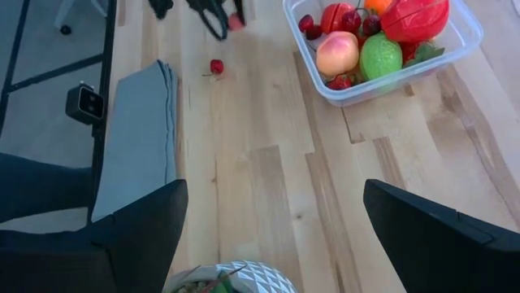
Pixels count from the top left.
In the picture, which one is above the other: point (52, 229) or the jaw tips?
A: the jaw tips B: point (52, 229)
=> A
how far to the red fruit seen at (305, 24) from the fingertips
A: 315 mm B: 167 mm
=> A
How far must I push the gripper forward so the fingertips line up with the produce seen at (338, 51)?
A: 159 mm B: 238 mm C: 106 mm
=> B
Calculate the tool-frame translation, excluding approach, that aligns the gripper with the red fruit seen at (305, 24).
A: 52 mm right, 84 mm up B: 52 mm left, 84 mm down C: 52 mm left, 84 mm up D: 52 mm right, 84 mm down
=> A
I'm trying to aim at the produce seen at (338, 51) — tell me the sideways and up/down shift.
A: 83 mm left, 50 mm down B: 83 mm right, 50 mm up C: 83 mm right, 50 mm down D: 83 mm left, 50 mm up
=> B
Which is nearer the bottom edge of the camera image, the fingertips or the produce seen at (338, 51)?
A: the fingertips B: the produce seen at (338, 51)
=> A
